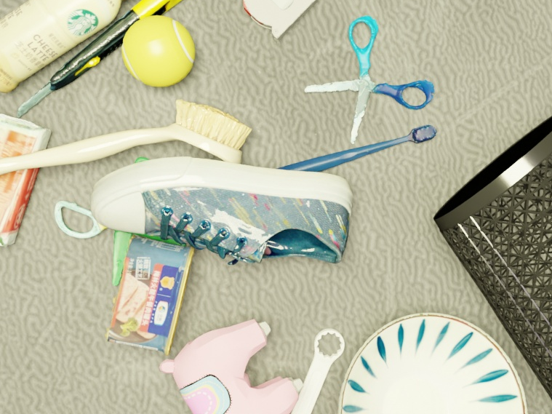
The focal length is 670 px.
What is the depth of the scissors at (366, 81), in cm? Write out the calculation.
Opposite edges: (350, 24), (424, 106)
True size parallel to the image plane ≈ 11.0 cm
Size in the image = √((424 − 350)² + (106 − 24)²) = 110 px
Depth = focal length × true size ÷ size in the image = 670 × 11.0 ÷ 110 = 67.0 cm
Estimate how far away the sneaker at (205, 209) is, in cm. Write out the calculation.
Opposite edges: (92, 194), (349, 224)
True size parallel to the image plane ≈ 22.9 cm
Size in the image = √((349 − 92)² + (224 − 194)²) = 259 px
Depth = focal length × true size ÷ size in the image = 670 × 22.9 ÷ 259 = 59.2 cm
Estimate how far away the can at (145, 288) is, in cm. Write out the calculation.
Opposite edges: (162, 240), (136, 345)
True size parallel to the image plane ≈ 9.9 cm
Size in the image = √((162 − 136)² + (345 − 240)²) = 108 px
Depth = focal length × true size ÷ size in the image = 670 × 9.9 ÷ 108 = 61.4 cm
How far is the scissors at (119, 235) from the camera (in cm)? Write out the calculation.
Opposite edges: (146, 157), (114, 285)
True size parallel to the image plane ≈ 12.6 cm
Size in the image = √((146 − 114)² + (285 − 157)²) = 132 px
Depth = focal length × true size ÷ size in the image = 670 × 12.6 ÷ 132 = 64.0 cm
